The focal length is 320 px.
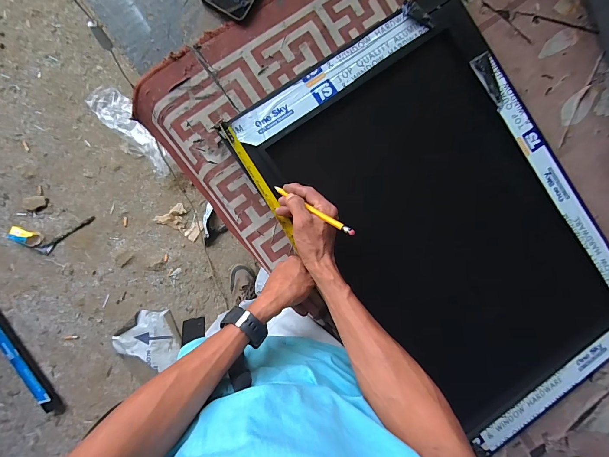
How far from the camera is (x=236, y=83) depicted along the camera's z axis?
0.507 metres

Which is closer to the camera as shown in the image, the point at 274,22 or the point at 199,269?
the point at 274,22

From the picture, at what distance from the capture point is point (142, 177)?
3.909 feet

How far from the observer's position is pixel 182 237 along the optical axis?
1204 millimetres

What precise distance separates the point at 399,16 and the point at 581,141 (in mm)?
394

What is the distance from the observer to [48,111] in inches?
45.76

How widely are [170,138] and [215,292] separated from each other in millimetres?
819

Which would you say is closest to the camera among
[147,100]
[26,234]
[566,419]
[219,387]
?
[219,387]

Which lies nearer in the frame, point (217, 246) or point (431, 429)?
point (431, 429)

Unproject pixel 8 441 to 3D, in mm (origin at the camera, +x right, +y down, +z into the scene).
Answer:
(-1057, 759, 1124)

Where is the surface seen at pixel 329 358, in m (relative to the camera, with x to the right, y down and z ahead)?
(0.035, 0.182, 0.441)

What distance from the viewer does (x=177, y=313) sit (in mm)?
1218

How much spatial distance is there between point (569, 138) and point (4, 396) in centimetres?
180.6

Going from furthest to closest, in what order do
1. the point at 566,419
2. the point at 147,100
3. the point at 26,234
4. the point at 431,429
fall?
the point at 26,234, the point at 566,419, the point at 147,100, the point at 431,429

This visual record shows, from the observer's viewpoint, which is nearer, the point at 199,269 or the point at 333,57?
the point at 333,57

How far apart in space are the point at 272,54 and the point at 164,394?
497 millimetres

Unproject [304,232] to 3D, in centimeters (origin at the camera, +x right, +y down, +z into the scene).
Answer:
(0.0, 0.5, 40.6)

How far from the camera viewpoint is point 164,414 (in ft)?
0.965

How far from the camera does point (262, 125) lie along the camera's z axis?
0.491 m

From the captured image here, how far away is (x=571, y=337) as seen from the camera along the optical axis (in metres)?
0.567

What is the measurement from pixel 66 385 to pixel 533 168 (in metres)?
1.545

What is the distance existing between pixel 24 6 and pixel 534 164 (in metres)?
1.689

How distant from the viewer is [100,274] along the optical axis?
117.3 cm
